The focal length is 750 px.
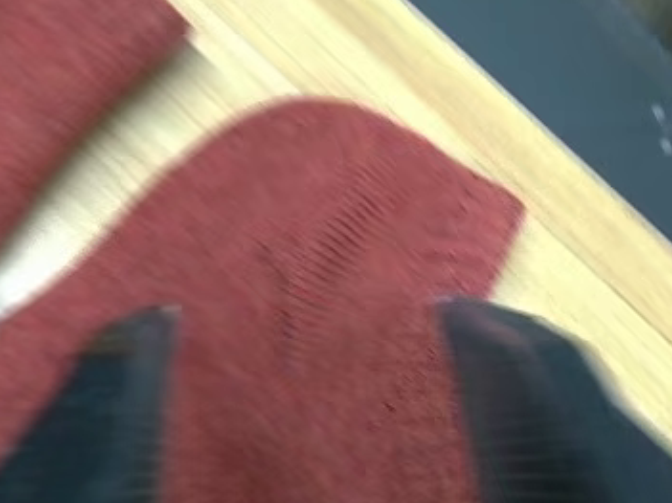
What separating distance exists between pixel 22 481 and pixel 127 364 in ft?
0.057

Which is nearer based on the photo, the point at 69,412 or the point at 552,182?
the point at 69,412

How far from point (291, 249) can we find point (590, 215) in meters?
0.063

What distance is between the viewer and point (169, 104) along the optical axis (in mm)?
139

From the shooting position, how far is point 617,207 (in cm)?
16.3

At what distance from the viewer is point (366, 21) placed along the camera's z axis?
0.156 meters

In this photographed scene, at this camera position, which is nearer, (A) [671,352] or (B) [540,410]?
(B) [540,410]

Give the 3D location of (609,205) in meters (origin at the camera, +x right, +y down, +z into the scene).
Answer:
(0.056, -0.009, 0.160)

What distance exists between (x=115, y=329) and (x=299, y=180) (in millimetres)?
65

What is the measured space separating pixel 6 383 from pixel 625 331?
0.384 feet

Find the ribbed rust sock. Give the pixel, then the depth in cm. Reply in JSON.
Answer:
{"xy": [282, 419], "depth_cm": 13.0}

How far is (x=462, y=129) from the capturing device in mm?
155

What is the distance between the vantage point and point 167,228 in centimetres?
13.5

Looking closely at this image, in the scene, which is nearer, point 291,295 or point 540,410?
point 540,410

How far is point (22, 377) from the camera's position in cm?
11.9

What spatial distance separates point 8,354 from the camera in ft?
0.392

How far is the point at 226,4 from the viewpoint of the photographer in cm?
14.8

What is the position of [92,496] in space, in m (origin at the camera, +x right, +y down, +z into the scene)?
(-0.020, 0.021, 0.061)
